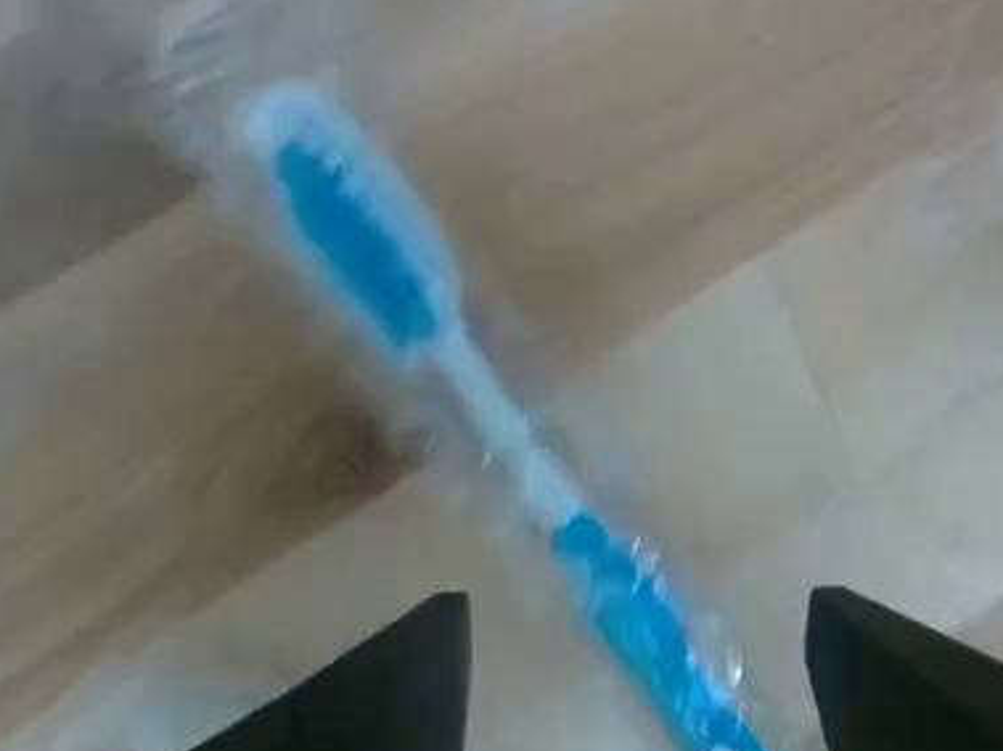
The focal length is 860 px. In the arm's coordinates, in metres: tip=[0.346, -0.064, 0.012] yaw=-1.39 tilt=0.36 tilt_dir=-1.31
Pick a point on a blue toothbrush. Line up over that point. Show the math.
Blue toothbrush: at (631, 614)
Going straight down, the gripper lands at: (588, 555)
Error right in the picture: about 0.007 m
Error up in the picture: about -0.011 m
Picture right, in the arm's axes = (cos(yaw), sin(yaw)) = (cos(-1.39), sin(-1.39)) = (0.180, -0.984)
Picture up, in the arm's axes = (-sin(yaw), cos(yaw)) = (0.984, 0.180)
Move = error right * picture right + error up * picture up = 0.007 * (0.180, -0.984) + (-0.011) * (0.984, 0.180) = (-0.010, -0.009) m
Target = tip + move = (0.346, -0.064) + (-0.010, -0.009) = (0.336, -0.073) m
Length of the move = sqrt((-0.010)^2 + (-0.009)^2) = 0.013 m
Already lined up (within 0.02 m)? 0.013 < 0.02, so yes
